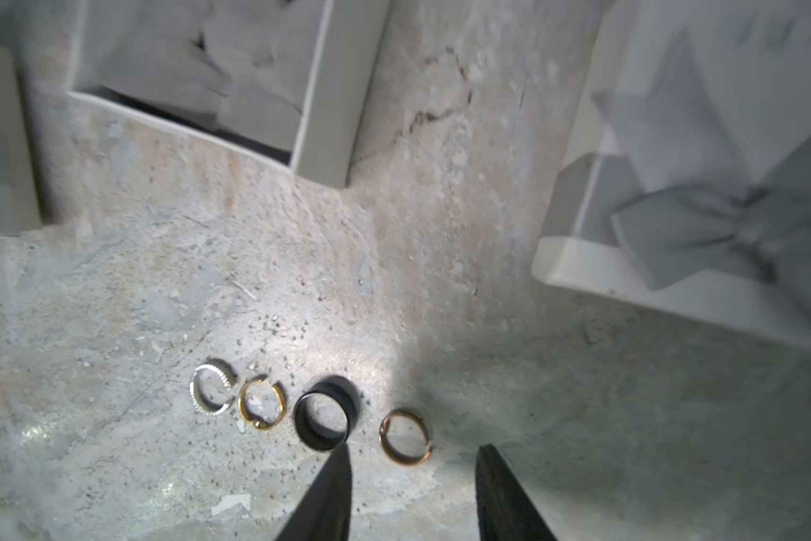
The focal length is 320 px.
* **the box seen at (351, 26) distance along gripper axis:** 4.5 cm
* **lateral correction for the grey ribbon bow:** Right 8.4 cm
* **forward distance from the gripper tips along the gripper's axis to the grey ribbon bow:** 0.7 cm
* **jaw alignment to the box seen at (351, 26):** Left 1.7 cm and up 10.7 cm
